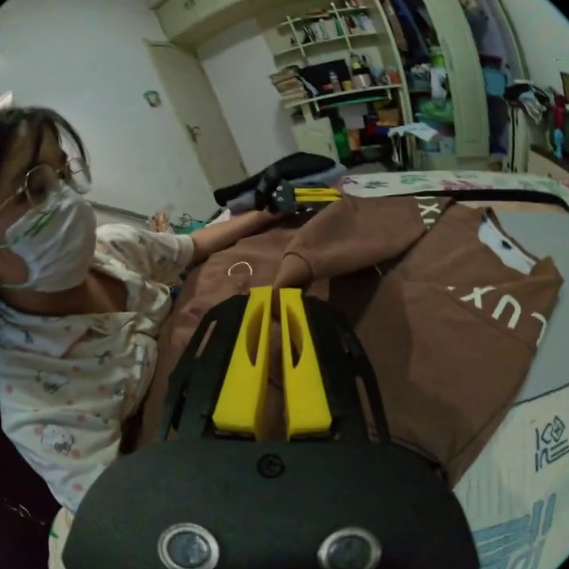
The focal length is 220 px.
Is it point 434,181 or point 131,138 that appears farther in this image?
point 131,138

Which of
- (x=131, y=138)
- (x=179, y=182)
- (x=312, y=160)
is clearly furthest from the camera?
(x=179, y=182)

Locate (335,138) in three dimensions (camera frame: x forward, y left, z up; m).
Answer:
(2.897, -0.791, 2.193)

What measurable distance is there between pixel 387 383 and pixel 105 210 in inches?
95.02

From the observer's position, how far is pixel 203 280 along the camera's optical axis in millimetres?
626

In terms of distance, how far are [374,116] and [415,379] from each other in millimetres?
3711

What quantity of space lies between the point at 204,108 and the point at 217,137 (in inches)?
22.57

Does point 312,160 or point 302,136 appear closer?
point 312,160

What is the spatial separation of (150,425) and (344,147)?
12.403 feet

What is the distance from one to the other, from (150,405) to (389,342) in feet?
1.604

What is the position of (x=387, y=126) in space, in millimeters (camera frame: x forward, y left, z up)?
(2492, -1477, 2218)

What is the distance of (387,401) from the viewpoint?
0.948 ft

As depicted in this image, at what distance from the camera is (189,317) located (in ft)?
1.646

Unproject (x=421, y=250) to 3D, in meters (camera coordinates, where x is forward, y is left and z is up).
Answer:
(0.522, -0.364, 0.093)

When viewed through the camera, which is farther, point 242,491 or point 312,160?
point 312,160

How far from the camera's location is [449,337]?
32.5 centimetres

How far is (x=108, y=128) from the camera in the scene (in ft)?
4.872

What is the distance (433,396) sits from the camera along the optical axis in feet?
0.881

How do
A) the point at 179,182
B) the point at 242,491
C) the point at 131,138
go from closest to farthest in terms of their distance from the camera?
the point at 242,491 < the point at 131,138 < the point at 179,182

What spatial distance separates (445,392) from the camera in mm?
265

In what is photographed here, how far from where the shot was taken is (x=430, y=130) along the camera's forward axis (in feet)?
6.158

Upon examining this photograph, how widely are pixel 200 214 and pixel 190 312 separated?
2843 mm

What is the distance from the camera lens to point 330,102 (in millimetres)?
2552
